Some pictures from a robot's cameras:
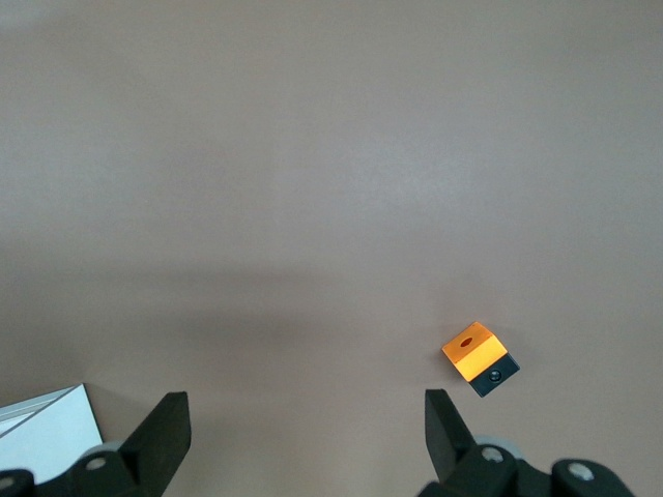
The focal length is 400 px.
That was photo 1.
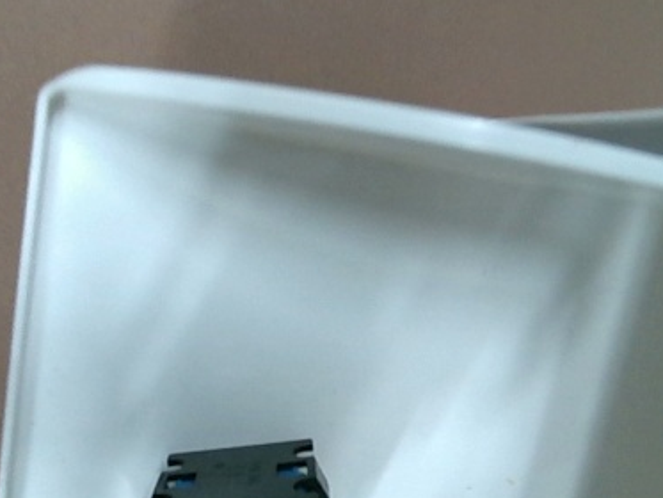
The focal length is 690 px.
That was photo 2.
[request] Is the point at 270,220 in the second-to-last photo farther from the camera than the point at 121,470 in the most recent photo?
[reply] yes
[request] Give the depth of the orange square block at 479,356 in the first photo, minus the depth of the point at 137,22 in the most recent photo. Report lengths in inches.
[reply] 13.8 inches
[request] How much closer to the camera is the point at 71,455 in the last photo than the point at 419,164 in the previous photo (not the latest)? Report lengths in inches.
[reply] 15.3 inches
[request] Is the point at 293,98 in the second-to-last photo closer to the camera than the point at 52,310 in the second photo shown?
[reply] no
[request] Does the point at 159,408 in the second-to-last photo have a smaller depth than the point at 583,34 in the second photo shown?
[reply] yes
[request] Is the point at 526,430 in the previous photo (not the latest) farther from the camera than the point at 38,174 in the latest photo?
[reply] yes
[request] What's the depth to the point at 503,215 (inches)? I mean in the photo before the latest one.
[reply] around 24.4 inches
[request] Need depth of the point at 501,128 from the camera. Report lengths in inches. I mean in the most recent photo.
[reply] around 7.8 inches
